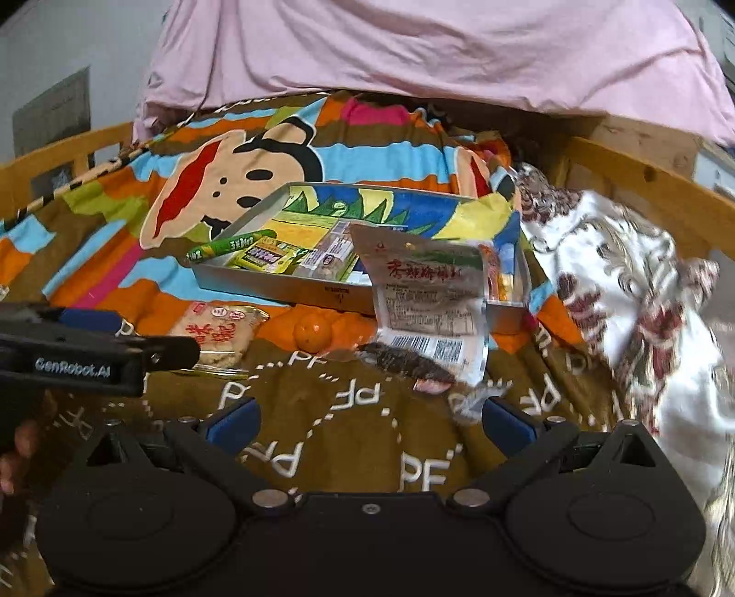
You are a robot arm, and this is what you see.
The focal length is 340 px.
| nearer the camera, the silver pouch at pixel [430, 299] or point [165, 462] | point [165, 462] |
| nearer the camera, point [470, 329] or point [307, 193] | point [470, 329] |
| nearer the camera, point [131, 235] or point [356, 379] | point [356, 379] |
